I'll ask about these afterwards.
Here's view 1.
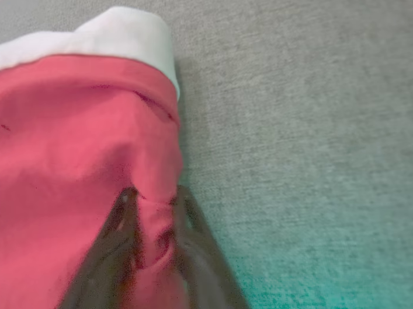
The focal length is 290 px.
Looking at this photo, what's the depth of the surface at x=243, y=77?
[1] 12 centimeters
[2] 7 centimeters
[1] 12 centimeters
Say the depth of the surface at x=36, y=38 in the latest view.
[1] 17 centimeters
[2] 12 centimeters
[2] 12 centimeters
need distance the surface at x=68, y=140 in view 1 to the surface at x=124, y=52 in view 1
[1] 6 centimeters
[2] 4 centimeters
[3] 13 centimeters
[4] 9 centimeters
[2] 4 centimeters
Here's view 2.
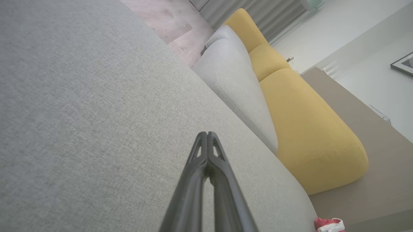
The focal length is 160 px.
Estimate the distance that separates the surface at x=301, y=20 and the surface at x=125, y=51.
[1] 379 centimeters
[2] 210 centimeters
[1] 379 centimeters
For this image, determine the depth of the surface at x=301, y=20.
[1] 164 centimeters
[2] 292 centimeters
[2] 292 centimeters
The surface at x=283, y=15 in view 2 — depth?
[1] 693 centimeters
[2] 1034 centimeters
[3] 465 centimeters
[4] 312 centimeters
[4] 312 centimeters
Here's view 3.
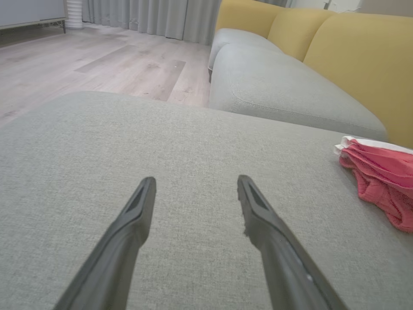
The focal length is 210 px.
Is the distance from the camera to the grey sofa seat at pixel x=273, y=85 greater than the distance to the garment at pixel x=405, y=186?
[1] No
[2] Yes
[2] Yes
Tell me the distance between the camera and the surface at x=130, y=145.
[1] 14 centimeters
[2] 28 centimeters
[2] 28 centimeters
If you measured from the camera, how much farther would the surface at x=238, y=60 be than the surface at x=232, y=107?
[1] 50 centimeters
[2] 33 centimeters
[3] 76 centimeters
[2] 33 centimeters
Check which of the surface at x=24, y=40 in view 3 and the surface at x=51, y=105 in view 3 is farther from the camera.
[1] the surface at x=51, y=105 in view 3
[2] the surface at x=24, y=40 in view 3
[2] the surface at x=24, y=40 in view 3
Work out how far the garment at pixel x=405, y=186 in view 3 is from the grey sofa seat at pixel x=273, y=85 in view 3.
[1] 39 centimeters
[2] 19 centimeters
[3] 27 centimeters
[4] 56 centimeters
[4] 56 centimeters
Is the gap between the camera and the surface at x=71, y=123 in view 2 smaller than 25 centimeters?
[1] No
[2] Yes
[2] Yes
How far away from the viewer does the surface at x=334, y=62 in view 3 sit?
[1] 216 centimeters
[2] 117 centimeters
[2] 117 centimeters
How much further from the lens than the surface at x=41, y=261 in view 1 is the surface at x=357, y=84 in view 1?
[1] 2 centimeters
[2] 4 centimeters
[1] 2 centimeters
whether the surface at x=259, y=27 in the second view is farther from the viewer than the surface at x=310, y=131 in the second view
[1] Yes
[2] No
[1] Yes
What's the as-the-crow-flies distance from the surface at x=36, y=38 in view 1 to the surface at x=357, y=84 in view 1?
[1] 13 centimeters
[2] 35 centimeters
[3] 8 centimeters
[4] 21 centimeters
[1] 13 centimeters
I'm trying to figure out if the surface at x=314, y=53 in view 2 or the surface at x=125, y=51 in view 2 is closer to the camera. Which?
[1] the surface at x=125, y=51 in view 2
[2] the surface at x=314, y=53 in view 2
[1] the surface at x=125, y=51 in view 2
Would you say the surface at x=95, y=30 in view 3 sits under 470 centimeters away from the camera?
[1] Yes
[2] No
[1] Yes
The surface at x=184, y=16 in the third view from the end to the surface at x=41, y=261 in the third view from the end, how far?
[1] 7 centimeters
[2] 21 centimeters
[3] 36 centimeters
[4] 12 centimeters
[4] 12 centimeters
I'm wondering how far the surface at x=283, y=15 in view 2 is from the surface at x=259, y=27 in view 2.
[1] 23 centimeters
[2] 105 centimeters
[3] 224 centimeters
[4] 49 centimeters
[4] 49 centimeters
